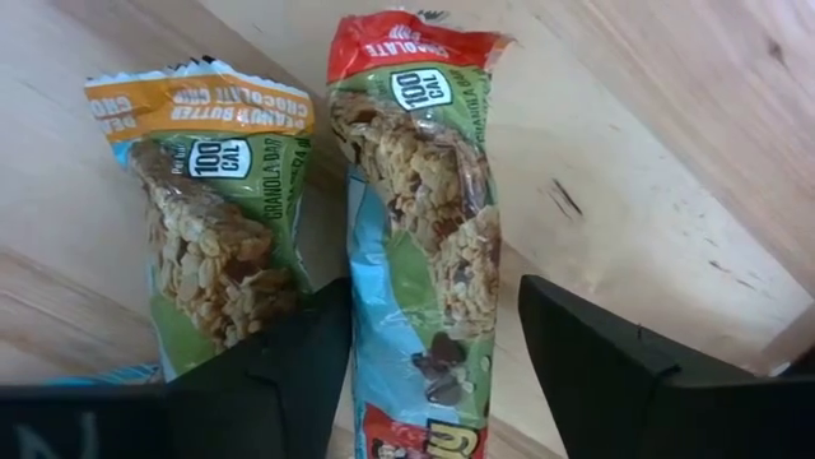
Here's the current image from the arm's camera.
What's the vertical misalignment between the gripper heading and the orange-capped bar @ (209, 209), seen in the wrist cam (cm)?
Answer: 3.2 up
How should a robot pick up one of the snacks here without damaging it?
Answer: Close gently on the sides of the wrapper and avoid squeezing hard, so the oat bar inside doesn't crumble.
Tell me the distance from the viewpoint to the orange-capped bar @ (209, 209). In cm, please. Number only.
Answer: 7.7
How far laterally do the gripper fingers have to travel to be aligned with the orange-capped bar @ (209, 209) (cm)?
Answer: 4.7 to the left
how much do i slide the jaws over and up or down so they're lined up on the red-capped bar @ (420, 230)
In cm, please.
Answer: 0.8 to the left; 2.8 up
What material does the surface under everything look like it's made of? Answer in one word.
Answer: Wood
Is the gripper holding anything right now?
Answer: No, its jaws are open on either side of a wrapped granola bar but don't appear to be gripping it.
